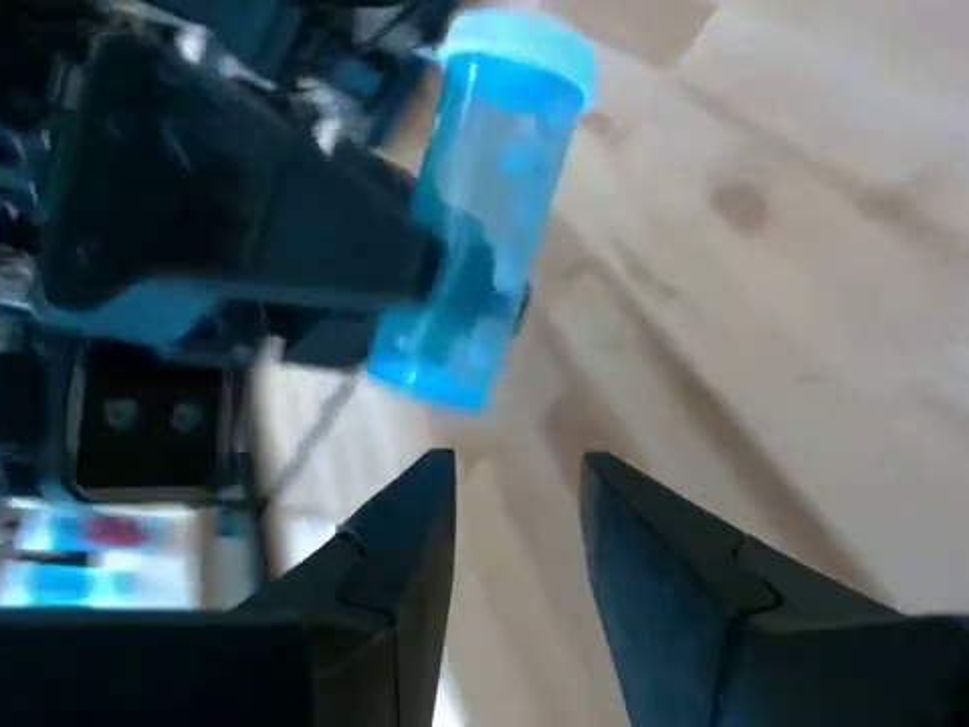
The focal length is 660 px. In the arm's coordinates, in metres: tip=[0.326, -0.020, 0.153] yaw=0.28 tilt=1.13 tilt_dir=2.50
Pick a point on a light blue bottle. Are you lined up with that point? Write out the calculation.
Light blue bottle: at (515, 59)
Where the gripper would land, going straight down: (930, 575)
Offset right in the image ≈ 0.024 m, ignoring height (the point only appears left of the landing spot because of the viewpoint)
Offset up in the image ≈ 0.065 m
Image right, in the arm's axes = (cos(yaw), sin(yaw)) = (cos(0.28), sin(0.28)) = (0.961, 0.276)
Image up, in the arm's axes = (-sin(yaw), cos(yaw)) = (-0.276, 0.961)
Move = offset right × image right + offset up × image up = 0.024 × (0.961, 0.276) + 0.065 × (-0.276, 0.961) = (0.005, 0.069) m
Goal = tip + move = (0.326, -0.020) + (0.005, 0.069) = (0.331, 0.049) m
Distance to move = √(0.005² + 0.069²) = 0.069 m
Lined up (within 0.02 m)? 0.069 ≥ 0.02, so no
